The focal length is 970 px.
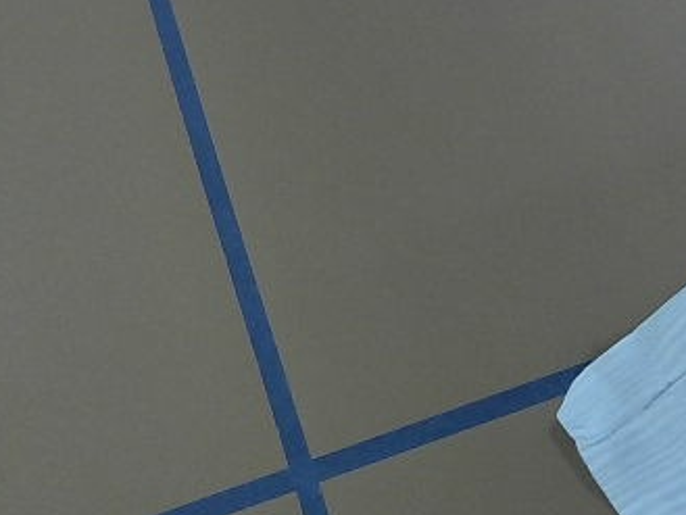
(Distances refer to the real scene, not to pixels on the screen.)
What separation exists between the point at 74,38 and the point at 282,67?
0.346 ft

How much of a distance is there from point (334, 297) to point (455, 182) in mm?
75

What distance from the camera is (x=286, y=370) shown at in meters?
0.421

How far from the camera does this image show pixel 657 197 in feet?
1.382

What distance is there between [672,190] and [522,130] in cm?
7.2

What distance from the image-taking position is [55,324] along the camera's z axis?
0.441 metres

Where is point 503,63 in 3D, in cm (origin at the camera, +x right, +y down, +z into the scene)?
(7.5, -9.1, 45.0)

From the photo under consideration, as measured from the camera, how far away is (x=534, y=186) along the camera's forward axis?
431 mm

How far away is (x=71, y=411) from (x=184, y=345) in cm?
5.5

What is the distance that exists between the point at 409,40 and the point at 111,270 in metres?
0.174

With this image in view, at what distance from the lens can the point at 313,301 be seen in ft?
1.407

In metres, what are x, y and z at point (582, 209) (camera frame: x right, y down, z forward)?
(0.106, -0.021, 0.424)

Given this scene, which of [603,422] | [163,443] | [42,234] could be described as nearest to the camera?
[603,422]

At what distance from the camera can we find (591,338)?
0.407 metres

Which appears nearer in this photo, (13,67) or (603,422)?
(603,422)

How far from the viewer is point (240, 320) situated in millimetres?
430

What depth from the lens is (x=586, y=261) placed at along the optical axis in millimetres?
417

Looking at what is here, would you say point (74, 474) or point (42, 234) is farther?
point (42, 234)

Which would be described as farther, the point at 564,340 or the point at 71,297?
the point at 71,297

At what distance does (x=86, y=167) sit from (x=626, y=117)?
0.251 meters

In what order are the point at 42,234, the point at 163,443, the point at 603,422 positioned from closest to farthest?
the point at 603,422 < the point at 163,443 < the point at 42,234

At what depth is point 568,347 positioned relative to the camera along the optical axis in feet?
1.337

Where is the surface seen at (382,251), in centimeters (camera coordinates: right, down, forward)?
(1.8, -0.3, 43.1)
